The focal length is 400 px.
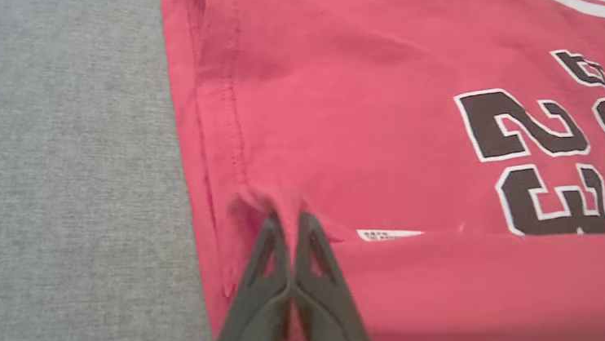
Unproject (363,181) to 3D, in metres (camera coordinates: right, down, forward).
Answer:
(0.027, 0.005, 0.180)

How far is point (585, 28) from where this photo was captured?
0.971 feet

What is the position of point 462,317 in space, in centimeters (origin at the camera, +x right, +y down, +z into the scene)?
(5.7, 5.2, 14.0)

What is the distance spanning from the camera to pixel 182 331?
13.4 centimetres

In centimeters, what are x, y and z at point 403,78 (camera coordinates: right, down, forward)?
(5.5, -5.0, 22.0)

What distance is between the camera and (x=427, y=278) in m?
0.143

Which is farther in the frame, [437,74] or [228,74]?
[437,74]

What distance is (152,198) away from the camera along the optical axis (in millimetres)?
152

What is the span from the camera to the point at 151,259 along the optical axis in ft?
0.464

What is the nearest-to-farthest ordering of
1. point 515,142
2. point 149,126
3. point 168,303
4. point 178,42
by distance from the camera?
1. point 168,303
2. point 149,126
3. point 178,42
4. point 515,142

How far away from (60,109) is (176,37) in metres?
0.062

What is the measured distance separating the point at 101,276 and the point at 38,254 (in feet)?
0.073

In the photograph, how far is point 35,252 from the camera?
131mm

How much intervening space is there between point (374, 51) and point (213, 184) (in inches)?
4.74

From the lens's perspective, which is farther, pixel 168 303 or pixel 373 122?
pixel 373 122

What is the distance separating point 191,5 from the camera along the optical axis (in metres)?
0.199

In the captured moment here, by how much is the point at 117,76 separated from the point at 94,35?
1.02 inches

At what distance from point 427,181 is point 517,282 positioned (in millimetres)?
59

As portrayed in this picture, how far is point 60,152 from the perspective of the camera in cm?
14.9

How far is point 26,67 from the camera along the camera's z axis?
0.163m

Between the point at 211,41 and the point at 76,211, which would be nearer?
the point at 76,211

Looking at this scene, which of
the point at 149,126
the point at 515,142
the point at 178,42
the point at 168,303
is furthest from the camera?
the point at 515,142

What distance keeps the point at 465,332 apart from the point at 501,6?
220mm
